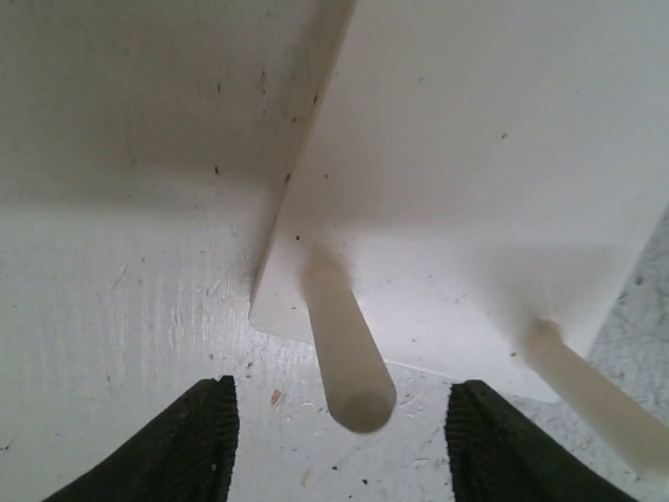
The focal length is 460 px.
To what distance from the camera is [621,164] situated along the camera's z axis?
0.468ft

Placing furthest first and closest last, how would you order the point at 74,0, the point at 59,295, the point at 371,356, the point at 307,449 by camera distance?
the point at 307,449, the point at 59,295, the point at 74,0, the point at 371,356

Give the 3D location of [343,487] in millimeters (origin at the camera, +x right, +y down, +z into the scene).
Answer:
(4, 95, 183)

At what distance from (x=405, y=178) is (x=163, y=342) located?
0.096 m

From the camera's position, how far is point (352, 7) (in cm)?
12.9

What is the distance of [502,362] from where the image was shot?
161 mm

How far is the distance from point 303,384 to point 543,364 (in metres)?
0.082

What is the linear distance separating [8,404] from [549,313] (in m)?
0.186

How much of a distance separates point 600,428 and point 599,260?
0.190ft

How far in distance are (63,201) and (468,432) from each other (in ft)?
0.417

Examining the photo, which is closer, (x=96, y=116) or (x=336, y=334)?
(x=336, y=334)

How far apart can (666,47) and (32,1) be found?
181 millimetres

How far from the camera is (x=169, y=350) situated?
0.155 metres

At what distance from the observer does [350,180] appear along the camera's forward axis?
142mm

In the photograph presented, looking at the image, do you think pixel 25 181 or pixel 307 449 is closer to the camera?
pixel 25 181

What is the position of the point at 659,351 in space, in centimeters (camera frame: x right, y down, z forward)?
(13.4, 4.2, 18.4)

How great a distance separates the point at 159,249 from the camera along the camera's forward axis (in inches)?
5.67

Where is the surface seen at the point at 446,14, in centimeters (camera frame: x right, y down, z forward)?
(3.2, -6.8, 12.8)

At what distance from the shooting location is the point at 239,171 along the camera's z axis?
0.458 feet

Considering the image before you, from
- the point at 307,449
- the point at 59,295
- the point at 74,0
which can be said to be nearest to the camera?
the point at 74,0

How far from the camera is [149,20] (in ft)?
0.407

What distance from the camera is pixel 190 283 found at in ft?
0.488

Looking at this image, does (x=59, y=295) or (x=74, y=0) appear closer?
(x=74, y=0)
